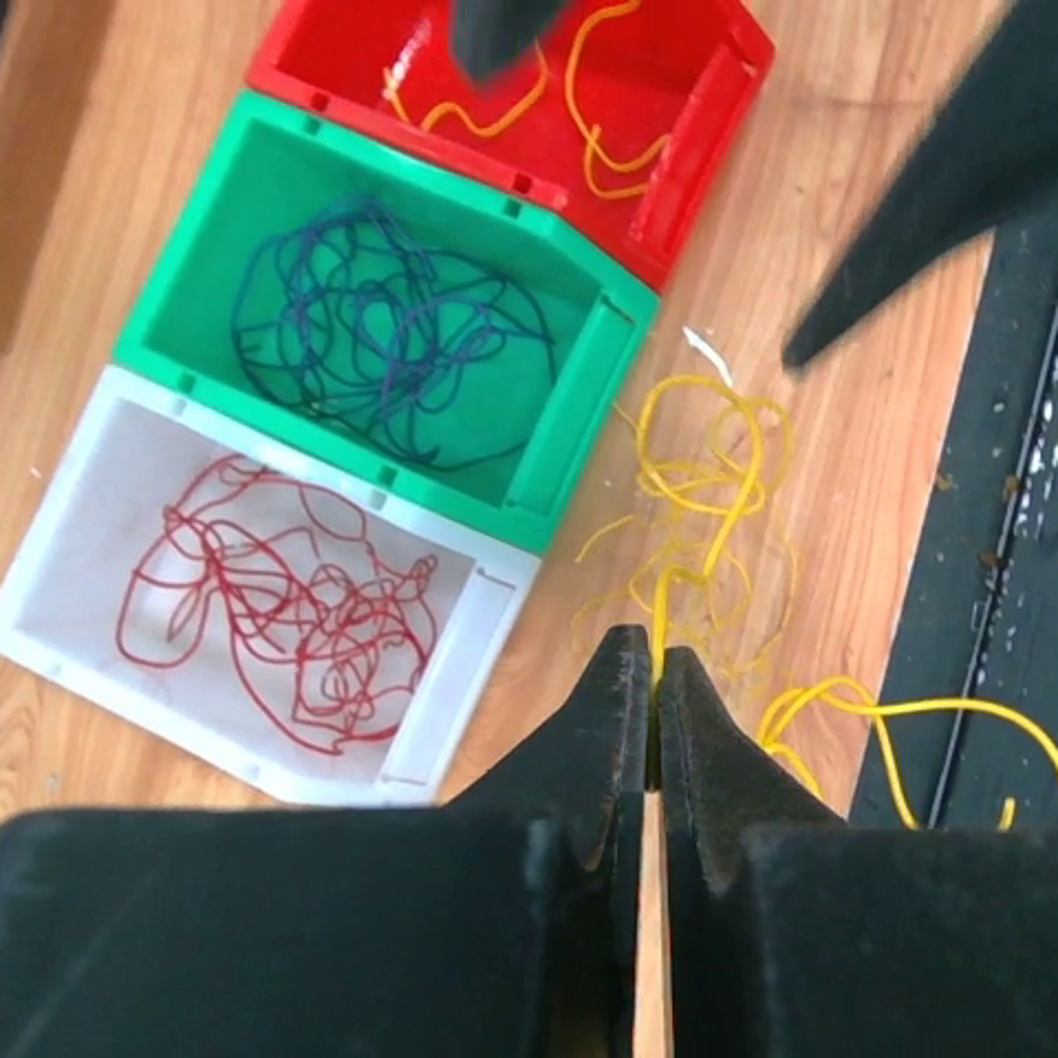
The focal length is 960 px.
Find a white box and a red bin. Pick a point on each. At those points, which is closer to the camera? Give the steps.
White box: at (150, 439), depth: about 38.9 cm
Red bin: at (657, 65), depth: about 43.6 cm
Comparison: 38.9 < 43.6
Closer: white box
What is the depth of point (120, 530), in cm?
39.6
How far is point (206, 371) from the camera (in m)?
0.401
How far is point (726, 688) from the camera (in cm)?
42.0
